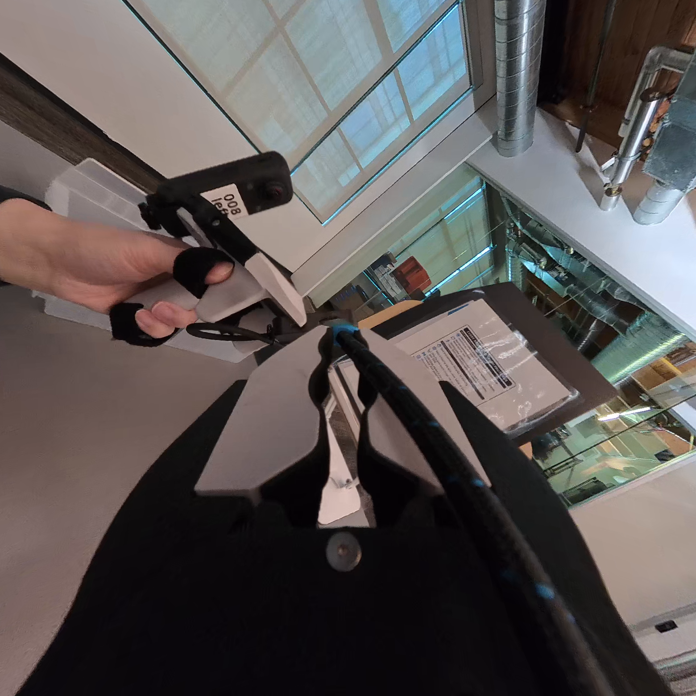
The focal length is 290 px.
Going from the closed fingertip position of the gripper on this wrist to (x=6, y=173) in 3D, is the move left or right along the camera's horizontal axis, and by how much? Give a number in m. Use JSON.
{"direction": "left", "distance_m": 0.454}

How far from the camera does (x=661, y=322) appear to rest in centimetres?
285.9

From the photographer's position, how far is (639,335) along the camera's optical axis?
3293 millimetres

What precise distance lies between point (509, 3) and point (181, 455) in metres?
3.166

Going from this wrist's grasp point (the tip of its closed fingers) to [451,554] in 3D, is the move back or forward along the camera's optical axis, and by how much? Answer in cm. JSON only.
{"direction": "back", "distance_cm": 9.5}

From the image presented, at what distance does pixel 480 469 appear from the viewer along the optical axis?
0.223ft

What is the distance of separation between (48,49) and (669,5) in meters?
3.859

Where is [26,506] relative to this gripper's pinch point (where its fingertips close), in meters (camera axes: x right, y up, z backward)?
(-0.248, -0.130, -0.081)

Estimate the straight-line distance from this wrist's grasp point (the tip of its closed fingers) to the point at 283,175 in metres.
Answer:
0.193

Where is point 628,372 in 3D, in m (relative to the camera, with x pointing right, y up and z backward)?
(3.992, -0.344, -4.162)

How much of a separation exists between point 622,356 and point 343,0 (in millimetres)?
4918

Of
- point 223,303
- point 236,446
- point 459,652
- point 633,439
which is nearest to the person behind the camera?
point 459,652

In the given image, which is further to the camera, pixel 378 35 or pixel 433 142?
pixel 433 142

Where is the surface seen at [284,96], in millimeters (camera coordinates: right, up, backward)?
(-523, 2076, -2415)

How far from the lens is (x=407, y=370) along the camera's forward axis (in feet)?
0.330

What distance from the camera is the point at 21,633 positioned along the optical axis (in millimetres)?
191

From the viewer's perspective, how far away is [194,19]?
6.205 ft

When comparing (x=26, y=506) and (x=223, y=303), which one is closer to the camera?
(x=223, y=303)

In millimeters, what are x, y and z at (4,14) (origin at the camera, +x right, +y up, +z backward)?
(-1824, 1772, -1551)

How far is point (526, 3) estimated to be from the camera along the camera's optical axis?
6.274 ft

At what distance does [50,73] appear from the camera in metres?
1.760

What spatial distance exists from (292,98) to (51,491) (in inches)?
123.05

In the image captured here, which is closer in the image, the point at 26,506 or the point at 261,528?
the point at 261,528

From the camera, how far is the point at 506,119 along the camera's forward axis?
8.674ft

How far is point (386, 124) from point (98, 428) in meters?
3.591

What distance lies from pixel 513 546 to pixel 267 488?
0.049 meters

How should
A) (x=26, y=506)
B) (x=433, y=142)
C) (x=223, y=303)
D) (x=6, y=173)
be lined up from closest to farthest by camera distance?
1. (x=223, y=303)
2. (x=26, y=506)
3. (x=6, y=173)
4. (x=433, y=142)
